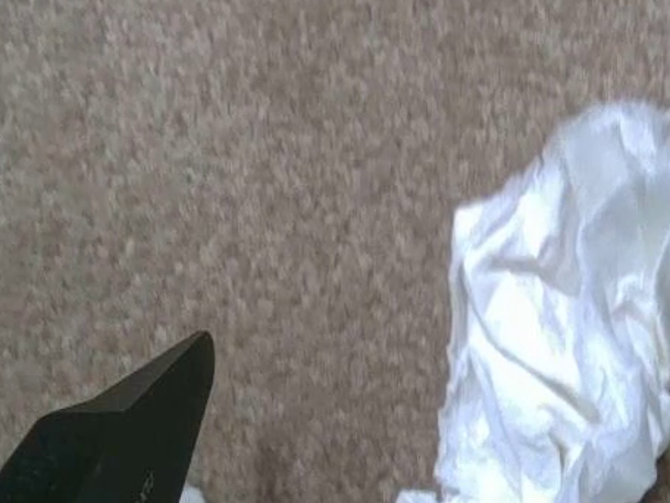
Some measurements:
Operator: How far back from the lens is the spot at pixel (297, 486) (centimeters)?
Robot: Approximately 15.3 centimeters.
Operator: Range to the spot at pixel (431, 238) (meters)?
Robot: Maybe 0.162 meters.
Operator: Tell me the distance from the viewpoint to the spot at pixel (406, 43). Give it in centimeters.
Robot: Depth: 17.5 centimeters.
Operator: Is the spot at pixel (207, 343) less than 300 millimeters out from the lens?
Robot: Yes
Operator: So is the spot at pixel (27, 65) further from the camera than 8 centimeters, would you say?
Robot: Yes
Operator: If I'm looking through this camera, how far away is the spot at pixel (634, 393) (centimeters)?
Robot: That's 11.7 centimeters.
